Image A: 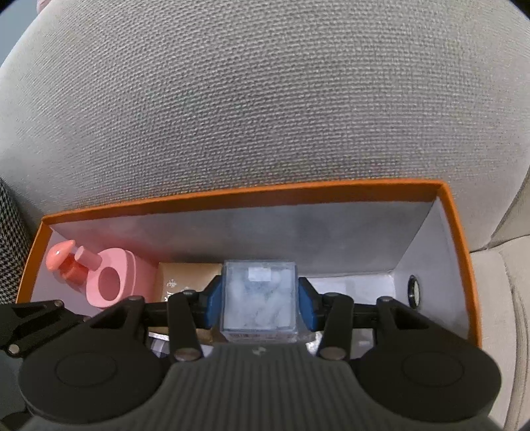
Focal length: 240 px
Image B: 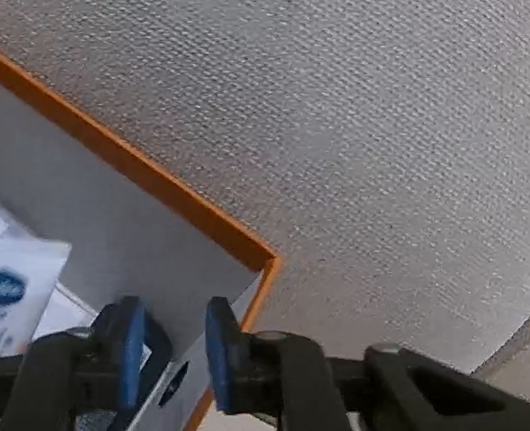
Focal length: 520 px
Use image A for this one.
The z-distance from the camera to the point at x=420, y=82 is 87 mm.
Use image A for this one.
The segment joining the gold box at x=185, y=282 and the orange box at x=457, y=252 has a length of 161 mm.
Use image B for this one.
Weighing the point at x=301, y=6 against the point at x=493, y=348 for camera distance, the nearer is the point at x=301, y=6.
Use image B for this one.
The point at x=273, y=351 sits 101 mm from the camera.
